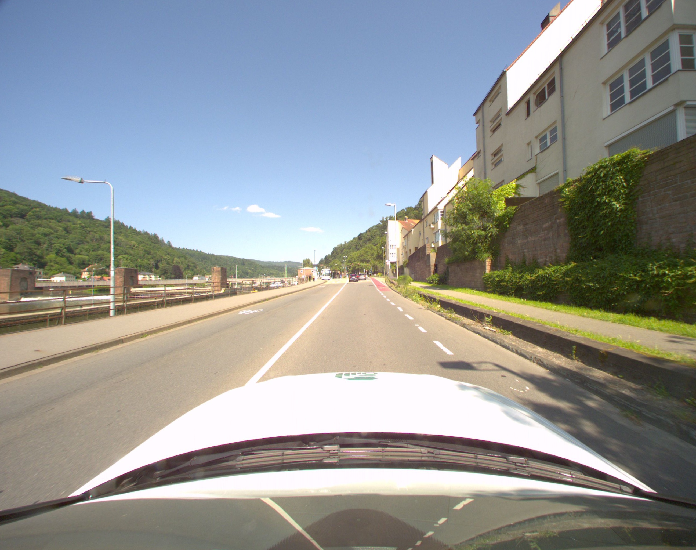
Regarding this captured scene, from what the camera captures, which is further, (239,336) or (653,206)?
(653,206)

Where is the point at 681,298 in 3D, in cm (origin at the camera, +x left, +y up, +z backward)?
(-783, -58, -620)

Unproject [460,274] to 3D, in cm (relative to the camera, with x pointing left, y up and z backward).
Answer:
(-806, -10, -1943)

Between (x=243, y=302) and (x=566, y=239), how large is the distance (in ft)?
52.1

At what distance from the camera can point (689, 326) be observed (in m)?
5.37

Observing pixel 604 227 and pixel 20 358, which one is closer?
pixel 20 358

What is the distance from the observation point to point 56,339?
629cm

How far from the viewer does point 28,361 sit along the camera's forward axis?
15.9ft

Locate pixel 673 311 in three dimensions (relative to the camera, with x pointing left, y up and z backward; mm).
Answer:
(-7779, -909, -6318)

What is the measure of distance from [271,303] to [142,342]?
29.0 feet

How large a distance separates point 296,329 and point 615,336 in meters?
7.04

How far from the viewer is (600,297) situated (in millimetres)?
8123

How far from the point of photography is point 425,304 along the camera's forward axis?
11.4m

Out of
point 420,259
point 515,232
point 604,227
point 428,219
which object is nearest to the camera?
point 604,227

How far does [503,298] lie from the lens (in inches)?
454

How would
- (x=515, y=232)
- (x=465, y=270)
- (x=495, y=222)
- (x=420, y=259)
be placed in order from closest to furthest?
(x=515, y=232) → (x=495, y=222) → (x=465, y=270) → (x=420, y=259)

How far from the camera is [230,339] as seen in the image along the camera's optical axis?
258 inches

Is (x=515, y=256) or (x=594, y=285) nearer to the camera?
(x=594, y=285)

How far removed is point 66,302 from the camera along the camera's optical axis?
25.5ft

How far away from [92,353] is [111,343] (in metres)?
0.62

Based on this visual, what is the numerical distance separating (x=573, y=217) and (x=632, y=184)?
1.87m

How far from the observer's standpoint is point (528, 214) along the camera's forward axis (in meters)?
12.9

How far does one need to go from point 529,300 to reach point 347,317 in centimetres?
785
